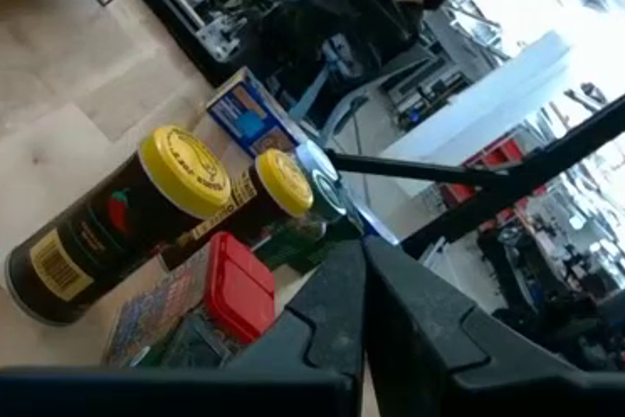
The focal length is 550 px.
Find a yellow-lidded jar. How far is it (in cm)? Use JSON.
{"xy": [163, 192], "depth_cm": 24.2}
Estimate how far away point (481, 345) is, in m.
0.063
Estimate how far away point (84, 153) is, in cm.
38.8
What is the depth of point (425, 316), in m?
0.071
